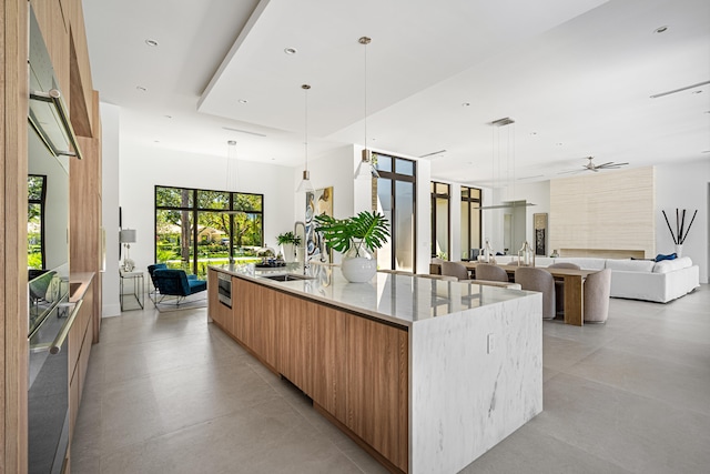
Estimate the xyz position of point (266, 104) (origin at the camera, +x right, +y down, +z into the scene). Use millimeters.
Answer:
(-1156, -1731, 4547)

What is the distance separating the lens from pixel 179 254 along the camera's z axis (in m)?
8.33

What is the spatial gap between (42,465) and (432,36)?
346cm

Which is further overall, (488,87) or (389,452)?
(488,87)

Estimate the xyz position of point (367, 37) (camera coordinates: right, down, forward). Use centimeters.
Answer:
(11, -171, 297)

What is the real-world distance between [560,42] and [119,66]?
4.88 metres

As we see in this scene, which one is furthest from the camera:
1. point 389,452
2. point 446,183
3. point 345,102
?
point 446,183

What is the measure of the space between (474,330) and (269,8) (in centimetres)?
268

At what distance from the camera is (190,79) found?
4367 millimetres

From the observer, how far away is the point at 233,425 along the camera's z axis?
225 centimetres

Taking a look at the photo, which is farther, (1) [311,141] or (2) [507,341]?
(1) [311,141]

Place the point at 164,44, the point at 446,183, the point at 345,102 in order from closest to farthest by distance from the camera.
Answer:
1. the point at 164,44
2. the point at 345,102
3. the point at 446,183

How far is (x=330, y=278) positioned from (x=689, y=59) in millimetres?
4679

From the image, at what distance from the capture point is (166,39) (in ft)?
11.5

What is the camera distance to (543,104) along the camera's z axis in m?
5.22

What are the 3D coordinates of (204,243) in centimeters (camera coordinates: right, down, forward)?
(-377, 17, 869)

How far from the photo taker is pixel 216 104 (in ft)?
15.0

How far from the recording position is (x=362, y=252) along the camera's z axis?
2990 millimetres

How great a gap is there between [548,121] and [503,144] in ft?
4.96

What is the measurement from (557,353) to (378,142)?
5.18 metres

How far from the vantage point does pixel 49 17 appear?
1.39 meters

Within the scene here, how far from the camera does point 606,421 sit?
7.48ft

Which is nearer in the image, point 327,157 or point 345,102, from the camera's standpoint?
point 345,102
